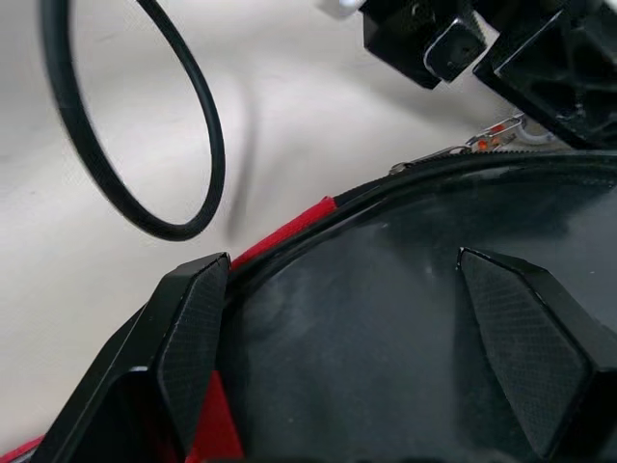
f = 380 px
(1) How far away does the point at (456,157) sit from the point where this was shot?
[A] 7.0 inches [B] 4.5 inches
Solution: B
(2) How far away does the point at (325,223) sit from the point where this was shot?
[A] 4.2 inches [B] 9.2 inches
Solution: A
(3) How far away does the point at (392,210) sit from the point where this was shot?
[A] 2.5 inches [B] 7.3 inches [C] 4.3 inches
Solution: C
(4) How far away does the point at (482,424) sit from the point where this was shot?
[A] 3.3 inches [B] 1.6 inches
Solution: A
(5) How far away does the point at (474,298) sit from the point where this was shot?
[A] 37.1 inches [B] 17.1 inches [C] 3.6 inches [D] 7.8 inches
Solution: C
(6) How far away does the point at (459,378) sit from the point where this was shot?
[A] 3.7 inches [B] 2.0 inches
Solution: A
